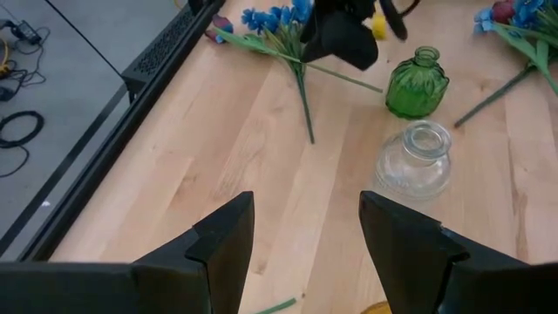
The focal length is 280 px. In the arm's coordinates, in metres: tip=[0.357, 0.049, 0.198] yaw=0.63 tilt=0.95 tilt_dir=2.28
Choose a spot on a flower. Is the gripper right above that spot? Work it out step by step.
Flower: pixel (483, 17)
Spot straight below the gripper: (313, 296)
Error right in the picture ≈ 0.249 m
Error up in the picture ≈ 0.325 m
Picture right, in the arm's axes = (cos(yaw), sin(yaw)) = (cos(0.63), sin(0.63)) = (0.808, 0.589)
Picture up, in the arm's axes = (-sin(yaw), cos(yaw)) = (-0.589, 0.808)
Move = error right × picture right + error up × picture up = 0.249 × (0.808, 0.589) + 0.325 × (-0.589, 0.808) = (0.010, 0.409) m
Target = tip + move = (0.357, 0.049) + (0.010, 0.409) = (0.367, 0.458) m
Length of the move = √(0.010² + 0.409²) = 0.409 m
Lined up (within 0.02 m)? 0.409 ≥ 0.02, so no
